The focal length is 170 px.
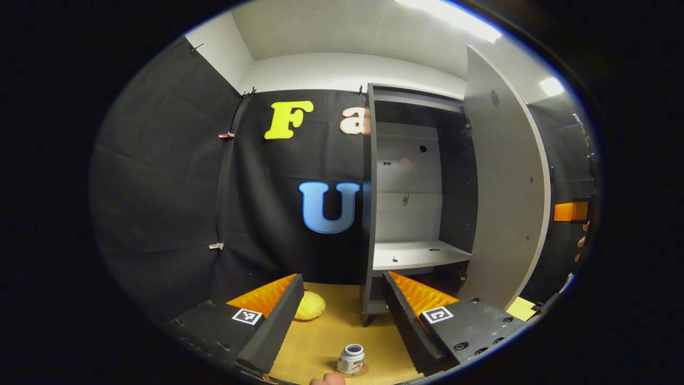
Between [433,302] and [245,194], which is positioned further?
[245,194]

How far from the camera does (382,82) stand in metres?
1.04

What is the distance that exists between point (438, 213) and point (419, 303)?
0.73 m

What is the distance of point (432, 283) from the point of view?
22.75 inches

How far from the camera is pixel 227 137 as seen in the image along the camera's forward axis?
839 mm

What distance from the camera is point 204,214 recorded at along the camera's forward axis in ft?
2.24

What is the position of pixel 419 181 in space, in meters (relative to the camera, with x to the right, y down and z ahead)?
(0.353, -0.072, 0.709)

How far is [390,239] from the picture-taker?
0.71 m

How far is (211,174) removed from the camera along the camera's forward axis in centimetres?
74.0

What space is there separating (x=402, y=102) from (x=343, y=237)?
0.78 meters

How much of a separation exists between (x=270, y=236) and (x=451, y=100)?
1147mm

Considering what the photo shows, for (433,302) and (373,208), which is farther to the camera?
(373,208)

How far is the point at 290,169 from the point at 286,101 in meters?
0.54

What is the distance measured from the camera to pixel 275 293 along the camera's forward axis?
104 mm

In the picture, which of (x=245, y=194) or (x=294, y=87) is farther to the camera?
(x=294, y=87)

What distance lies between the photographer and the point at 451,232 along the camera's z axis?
0.58 metres

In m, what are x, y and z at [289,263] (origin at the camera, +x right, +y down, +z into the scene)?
(-0.299, 0.455, 0.893)

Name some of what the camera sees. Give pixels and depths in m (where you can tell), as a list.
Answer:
- small white bottle (350, 359)
- bare white shelf (414, 254): 0.515 m
- dark cabinet (414, 203): 0.706 m
